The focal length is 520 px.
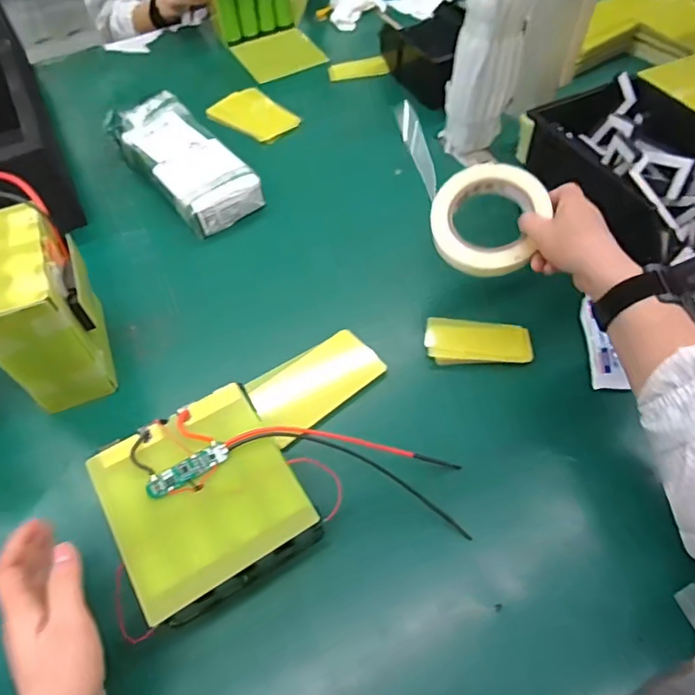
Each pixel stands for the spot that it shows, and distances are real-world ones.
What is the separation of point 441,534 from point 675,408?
202 mm

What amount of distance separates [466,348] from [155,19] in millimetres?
975

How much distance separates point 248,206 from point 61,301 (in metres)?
0.297

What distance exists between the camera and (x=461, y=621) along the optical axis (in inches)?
15.85

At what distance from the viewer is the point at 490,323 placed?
547 mm

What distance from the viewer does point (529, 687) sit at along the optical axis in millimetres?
374

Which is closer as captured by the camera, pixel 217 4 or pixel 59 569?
pixel 59 569

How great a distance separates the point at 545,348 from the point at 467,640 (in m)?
0.289

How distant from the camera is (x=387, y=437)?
1.623ft

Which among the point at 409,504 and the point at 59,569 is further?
the point at 409,504

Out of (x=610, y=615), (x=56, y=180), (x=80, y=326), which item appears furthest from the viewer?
(x=56, y=180)

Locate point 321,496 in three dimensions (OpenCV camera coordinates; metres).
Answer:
(-0.022, 0.124, 0.429)

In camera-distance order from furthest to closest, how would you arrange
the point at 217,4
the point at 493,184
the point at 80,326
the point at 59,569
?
the point at 217,4 → the point at 493,184 → the point at 80,326 → the point at 59,569

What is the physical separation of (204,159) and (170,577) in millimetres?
536

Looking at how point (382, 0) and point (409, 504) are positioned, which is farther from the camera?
point (382, 0)

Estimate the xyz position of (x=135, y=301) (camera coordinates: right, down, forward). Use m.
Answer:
(-0.248, -0.052, 0.606)

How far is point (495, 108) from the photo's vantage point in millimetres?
697

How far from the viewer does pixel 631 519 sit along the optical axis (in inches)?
17.53

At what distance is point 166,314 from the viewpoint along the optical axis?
0.603 meters

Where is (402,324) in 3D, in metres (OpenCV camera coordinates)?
(0.061, -0.025, 0.584)

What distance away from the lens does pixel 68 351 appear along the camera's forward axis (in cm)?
47.2

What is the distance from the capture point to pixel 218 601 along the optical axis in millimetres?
412

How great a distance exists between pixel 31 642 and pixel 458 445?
14.06 inches
